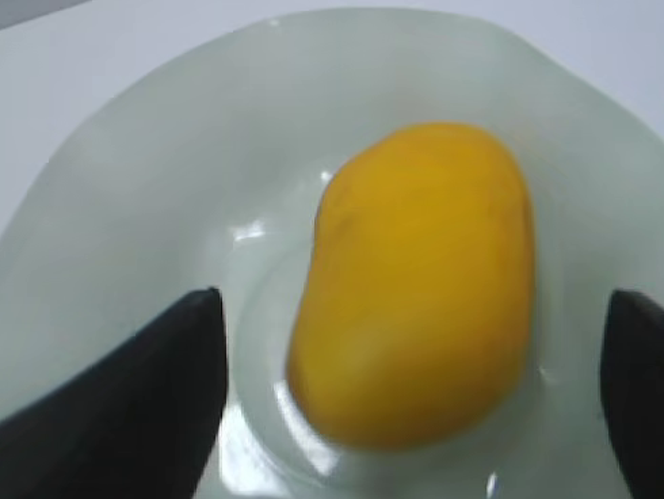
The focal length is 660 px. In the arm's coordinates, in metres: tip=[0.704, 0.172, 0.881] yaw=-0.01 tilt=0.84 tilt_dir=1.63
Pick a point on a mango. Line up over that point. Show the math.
Mango: at (416, 281)
Spot straight below the gripper: (425, 400)
Gap right in the image: about -0.001 m
Gap up in the image: about 0.029 m
Image right, in the arm's axes = (cos(yaw), sin(yaw)) = (cos(-0.01), sin(-0.01)) = (1.000, -0.010)
Image up, in the arm's axes = (-sin(yaw), cos(yaw)) = (0.010, 1.000)
Move = gap right * image right + gap up * image up = -0.001 * (1.000, -0.010) + 0.029 * (0.010, 1.000) = (-0.001, 0.029) m
Target = tip + move = (0.704, 0.172) + (-0.001, 0.029) = (0.703, 0.201) m
Distance to move = sqrt((-0.001)^2 + 0.029^2) = 0.029 m
Lined up already (within 0.02 m)? 0.029 >= 0.02, so no
